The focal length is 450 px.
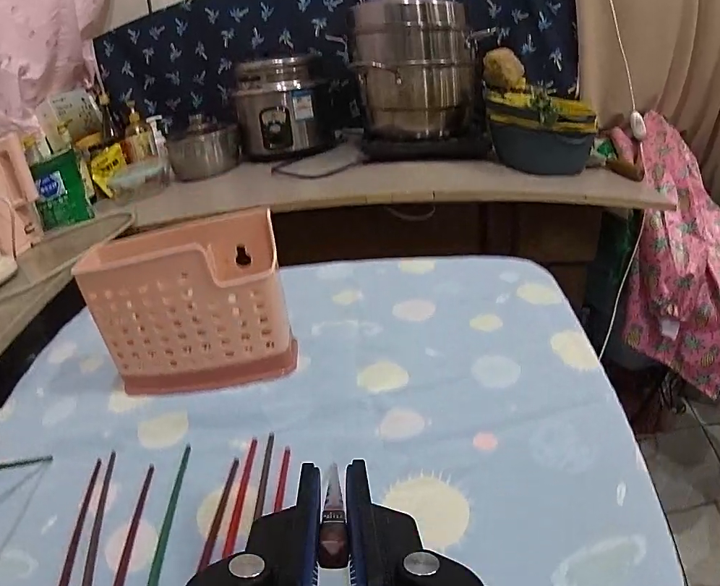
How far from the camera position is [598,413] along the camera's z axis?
1.081ft

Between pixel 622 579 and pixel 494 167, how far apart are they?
820 millimetres

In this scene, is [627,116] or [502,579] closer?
[502,579]

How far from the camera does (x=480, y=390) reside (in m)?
0.369

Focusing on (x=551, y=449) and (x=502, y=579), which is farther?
(x=551, y=449)

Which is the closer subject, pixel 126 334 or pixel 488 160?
pixel 126 334

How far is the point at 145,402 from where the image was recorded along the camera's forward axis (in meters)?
0.397

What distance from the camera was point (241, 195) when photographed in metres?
0.849

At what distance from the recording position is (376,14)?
0.808 m

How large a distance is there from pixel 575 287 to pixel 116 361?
935mm

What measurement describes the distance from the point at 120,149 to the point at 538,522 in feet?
4.112

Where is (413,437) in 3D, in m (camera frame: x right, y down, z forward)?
(0.042, 0.110, 0.331)

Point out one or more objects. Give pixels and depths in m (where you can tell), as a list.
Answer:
- dark maroon chopstick [334,504]
- perforated pink plastic holder [188,323]: 0.376 m
- blue spotted tablecloth [477,388]: 0.371 m

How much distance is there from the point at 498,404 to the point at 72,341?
0.535 m

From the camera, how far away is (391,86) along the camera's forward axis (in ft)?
2.846

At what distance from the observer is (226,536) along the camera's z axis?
0.867ft

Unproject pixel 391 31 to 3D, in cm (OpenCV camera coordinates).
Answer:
(7.0, -54.2, 80.9)

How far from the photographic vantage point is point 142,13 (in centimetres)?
114.4
